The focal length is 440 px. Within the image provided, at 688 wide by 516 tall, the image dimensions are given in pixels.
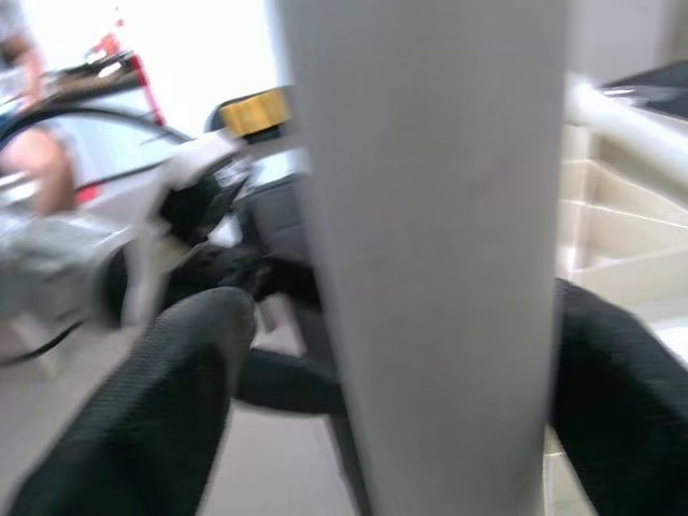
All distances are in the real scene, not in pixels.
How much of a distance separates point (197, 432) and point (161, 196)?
0.13m

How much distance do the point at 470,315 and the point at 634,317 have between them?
0.101ft

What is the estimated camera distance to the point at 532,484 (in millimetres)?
77

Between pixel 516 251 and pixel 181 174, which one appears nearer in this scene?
pixel 516 251

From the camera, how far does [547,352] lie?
0.07m

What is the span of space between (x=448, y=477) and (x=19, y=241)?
0.24 metres

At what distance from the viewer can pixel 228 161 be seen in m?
0.18

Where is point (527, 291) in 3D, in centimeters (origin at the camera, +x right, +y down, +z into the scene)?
(2.5, 0.5, 6.0)

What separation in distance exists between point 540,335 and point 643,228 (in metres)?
0.33

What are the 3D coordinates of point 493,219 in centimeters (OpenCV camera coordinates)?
(1.9, -0.4, 5.6)

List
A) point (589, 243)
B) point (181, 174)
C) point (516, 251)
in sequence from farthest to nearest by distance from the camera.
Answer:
1. point (589, 243)
2. point (181, 174)
3. point (516, 251)

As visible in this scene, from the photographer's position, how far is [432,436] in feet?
0.23

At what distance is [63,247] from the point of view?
0.708 ft

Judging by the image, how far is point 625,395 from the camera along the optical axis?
63 millimetres

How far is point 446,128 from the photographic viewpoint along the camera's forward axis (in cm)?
5.4

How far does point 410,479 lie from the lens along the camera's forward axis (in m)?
0.07

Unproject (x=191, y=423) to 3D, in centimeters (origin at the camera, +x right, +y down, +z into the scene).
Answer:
(-2.3, 2.6, 6.7)

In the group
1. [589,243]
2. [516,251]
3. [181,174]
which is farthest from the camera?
[589,243]

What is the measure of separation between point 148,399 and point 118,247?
0.17 meters

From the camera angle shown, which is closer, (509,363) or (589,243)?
(509,363)

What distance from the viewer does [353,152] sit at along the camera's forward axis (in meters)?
0.06

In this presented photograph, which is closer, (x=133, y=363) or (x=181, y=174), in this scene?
(x=133, y=363)
